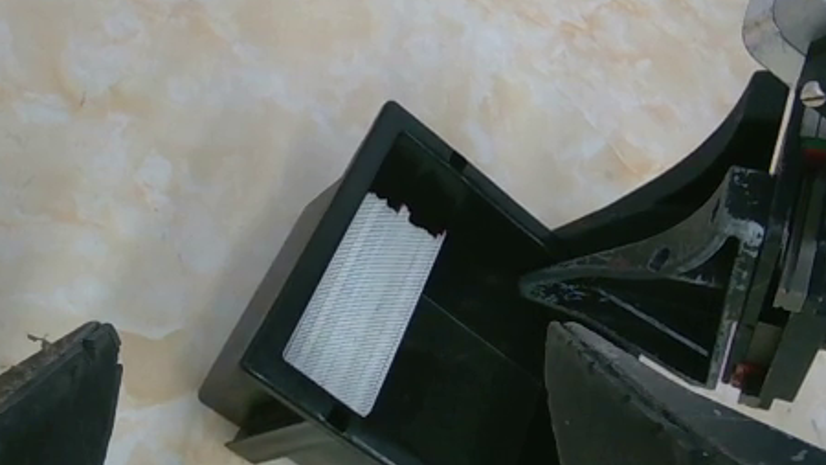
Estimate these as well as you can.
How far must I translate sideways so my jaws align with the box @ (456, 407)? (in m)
right by 0.054 m

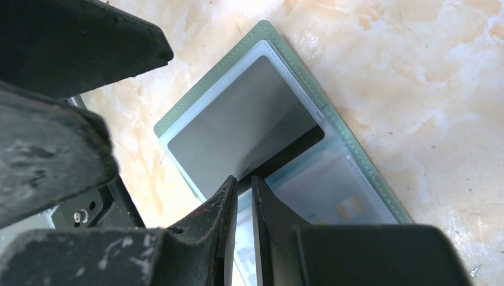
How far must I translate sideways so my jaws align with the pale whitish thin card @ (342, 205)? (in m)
right by 0.051 m

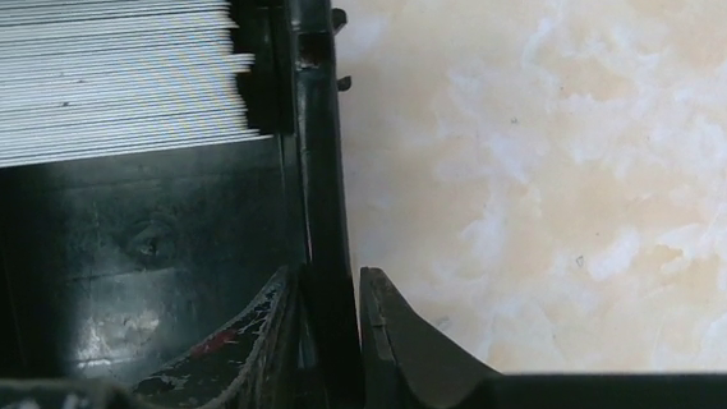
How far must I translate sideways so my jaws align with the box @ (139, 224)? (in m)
left by 0.062 m

